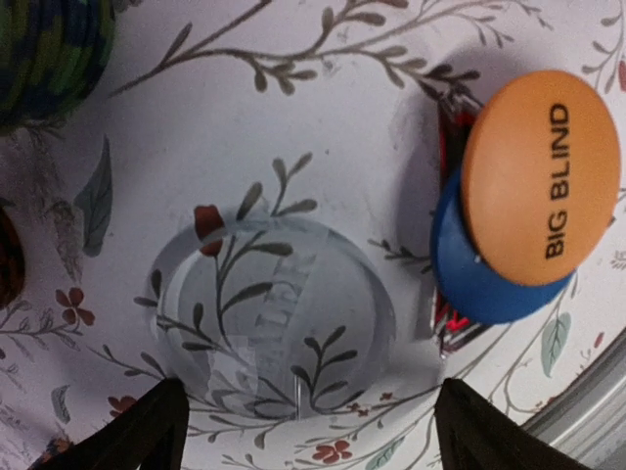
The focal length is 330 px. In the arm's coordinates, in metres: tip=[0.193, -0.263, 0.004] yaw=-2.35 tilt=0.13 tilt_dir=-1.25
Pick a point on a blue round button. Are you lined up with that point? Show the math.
Blue round button: pixel (474, 289)
Going straight down, the gripper lands at: (311, 394)
Gap right in the image ≈ 0.036 m
Gap up in the image ≈ 0.044 m
Image right, in the arm's axes = (cos(yaw), sin(yaw)) = (cos(-2.35), sin(-2.35)) = (-0.703, -0.711)
Image up, in the arm's axes = (-sin(yaw), cos(yaw)) = (0.711, -0.703)
Move = gap right * image right + gap up * image up = 0.036 * (-0.703, -0.711) + 0.044 * (0.711, -0.703) = (0.006, -0.057) m
Target = tip + move = (0.193, -0.263) + (0.006, -0.057) = (0.199, -0.320) m
Distance to move = sqrt(0.006^2 + (-0.057)^2) = 0.057 m
Lined up (within 0.02 m)? 0.057 >= 0.02, so no
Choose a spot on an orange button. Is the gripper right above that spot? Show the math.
Orange button: pixel (540, 183)
Going straight down, the gripper lands at: (311, 394)
Gap right in the image ≈ 0.046 m
Gap up in the image ≈ 0.070 m
Image right, in the arm's axes = (cos(yaw), sin(yaw)) = (cos(-2.35), sin(-2.35)) = (-0.703, -0.711)
Image up, in the arm's axes = (-sin(yaw), cos(yaw)) = (0.711, -0.703)
Move = gap right * image right + gap up * image up = 0.046 * (-0.703, -0.711) + 0.070 * (0.711, -0.703) = (0.017, -0.082) m
Target = tip + move = (0.193, -0.263) + (0.017, -0.082) = (0.210, -0.345) m
Distance to move = sqrt(0.017^2 + (-0.082)^2) = 0.084 m
Lined up (within 0.02 m)? 0.084 >= 0.02, so no
